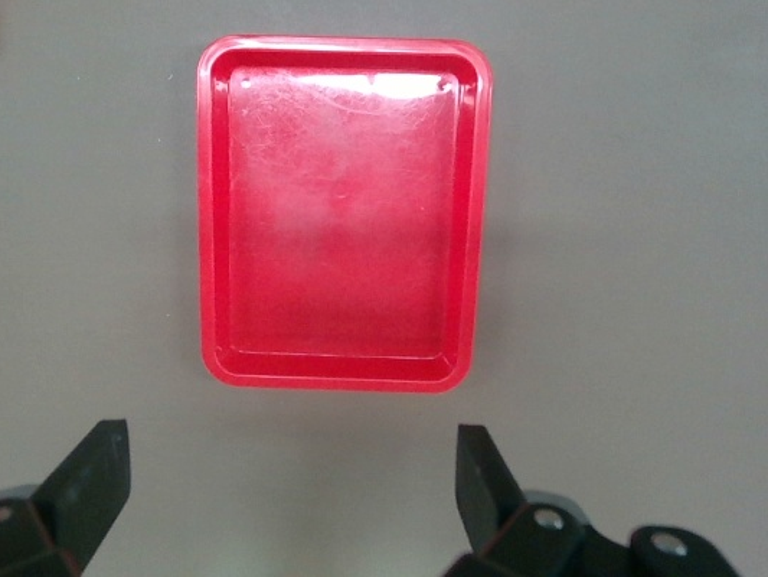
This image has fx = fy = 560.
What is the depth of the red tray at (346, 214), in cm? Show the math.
Physical size ≈ 33.0 cm
Edges: (334, 388), (346, 38)
Size in the image = √((346 - 334)² + (388 - 38)²) = 350 px
Distance from the camera = focal length × physical size / size in the image = 560 × 33.0 / 350 = 52.8 cm
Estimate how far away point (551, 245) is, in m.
0.550
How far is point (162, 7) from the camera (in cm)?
51.8
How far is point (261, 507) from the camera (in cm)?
60.9
